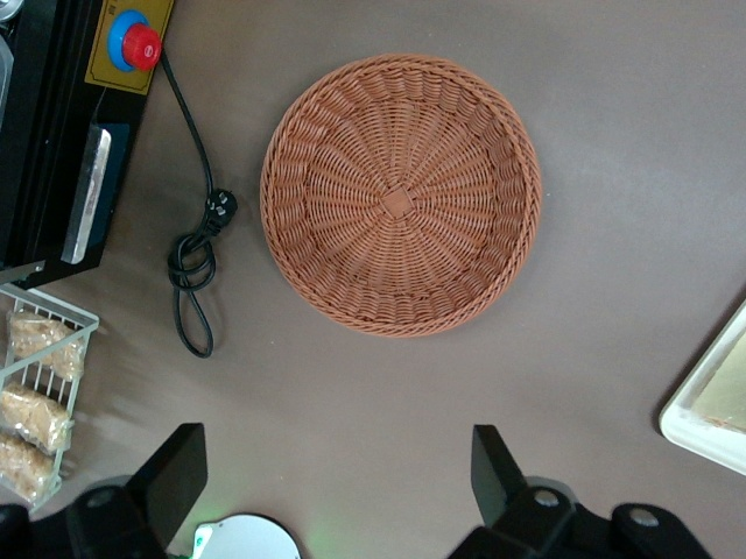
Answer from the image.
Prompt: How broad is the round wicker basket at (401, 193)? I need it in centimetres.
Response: It's about 29.0 centimetres across.

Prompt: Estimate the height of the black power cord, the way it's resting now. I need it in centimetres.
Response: I'd say 2.8 centimetres.

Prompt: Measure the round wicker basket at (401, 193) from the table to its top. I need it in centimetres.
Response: It stands 6.0 centimetres high.

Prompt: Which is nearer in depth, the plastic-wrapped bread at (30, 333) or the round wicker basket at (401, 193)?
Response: It looks like the round wicker basket is nearer.

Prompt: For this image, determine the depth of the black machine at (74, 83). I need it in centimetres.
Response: It's 41.2 centimetres away.

